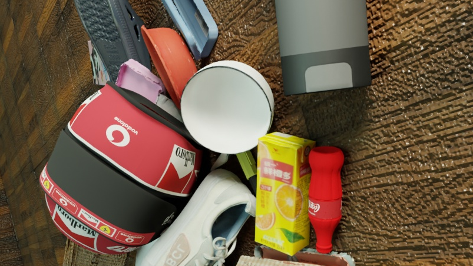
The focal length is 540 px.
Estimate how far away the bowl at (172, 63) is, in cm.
78.1
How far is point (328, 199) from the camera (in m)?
0.570
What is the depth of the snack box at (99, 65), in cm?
104.1
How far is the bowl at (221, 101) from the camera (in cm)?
66.2
